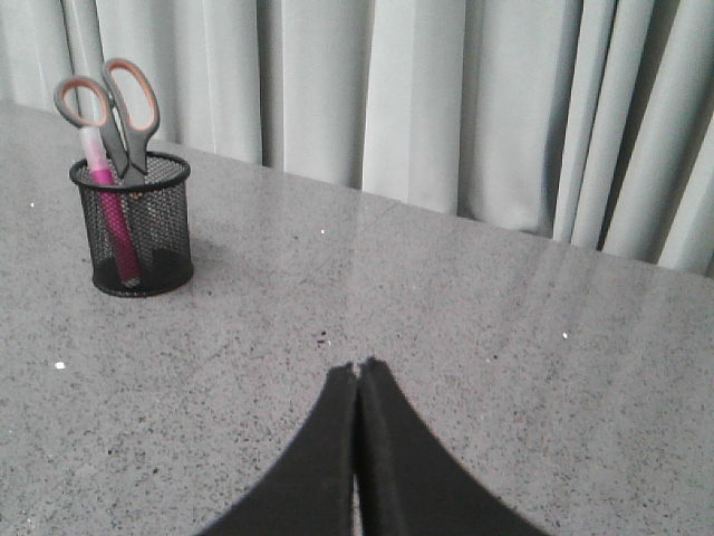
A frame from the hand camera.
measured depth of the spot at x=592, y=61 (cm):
55.6
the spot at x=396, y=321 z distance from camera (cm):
45.6
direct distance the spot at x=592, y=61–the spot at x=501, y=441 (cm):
40.4
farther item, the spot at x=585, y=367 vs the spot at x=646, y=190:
spot at x=646, y=190
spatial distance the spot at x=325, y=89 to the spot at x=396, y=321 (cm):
35.9
